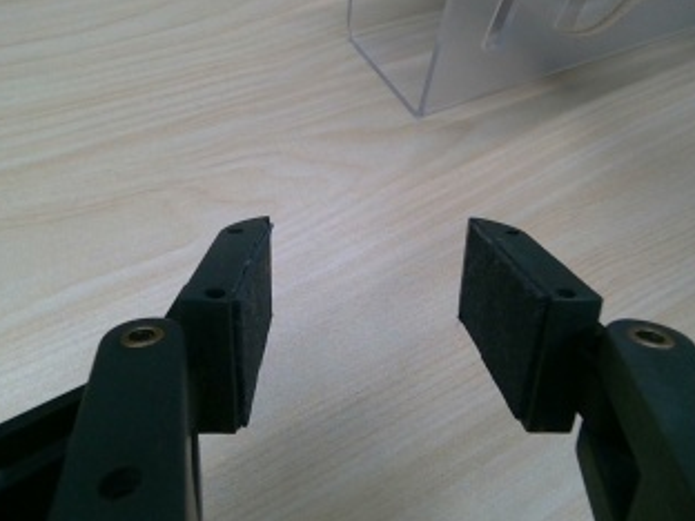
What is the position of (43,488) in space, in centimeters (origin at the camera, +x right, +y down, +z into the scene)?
(-3.9, 3.0, 6.1)

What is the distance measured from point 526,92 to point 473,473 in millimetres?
172

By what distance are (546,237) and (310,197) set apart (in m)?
0.090

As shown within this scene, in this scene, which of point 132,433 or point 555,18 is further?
point 555,18

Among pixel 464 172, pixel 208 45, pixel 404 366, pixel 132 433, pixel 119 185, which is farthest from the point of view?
pixel 208 45

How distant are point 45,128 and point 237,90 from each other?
0.078 metres

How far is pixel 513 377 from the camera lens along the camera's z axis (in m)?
0.088

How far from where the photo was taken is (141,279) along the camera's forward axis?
155mm

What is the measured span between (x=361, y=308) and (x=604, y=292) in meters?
0.087

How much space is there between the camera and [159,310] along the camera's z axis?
15.0 centimetres

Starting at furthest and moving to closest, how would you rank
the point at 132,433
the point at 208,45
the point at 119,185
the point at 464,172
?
the point at 208,45 → the point at 464,172 → the point at 119,185 → the point at 132,433

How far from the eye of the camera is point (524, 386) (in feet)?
0.274

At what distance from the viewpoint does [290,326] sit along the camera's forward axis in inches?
5.99

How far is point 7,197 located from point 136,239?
2.03 inches

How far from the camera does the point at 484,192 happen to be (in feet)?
0.628

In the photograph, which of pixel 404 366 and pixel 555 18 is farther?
pixel 555 18

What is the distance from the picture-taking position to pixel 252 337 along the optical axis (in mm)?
87

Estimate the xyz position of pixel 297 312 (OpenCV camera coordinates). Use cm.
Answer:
(-1.6, 1.7, 15.5)

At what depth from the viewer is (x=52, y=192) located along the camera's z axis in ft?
0.560

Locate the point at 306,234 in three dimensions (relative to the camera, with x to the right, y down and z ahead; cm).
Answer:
(-1.5, -0.9, 17.2)

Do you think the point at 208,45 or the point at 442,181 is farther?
the point at 208,45

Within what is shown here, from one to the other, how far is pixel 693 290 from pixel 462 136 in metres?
0.104

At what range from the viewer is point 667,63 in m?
0.251
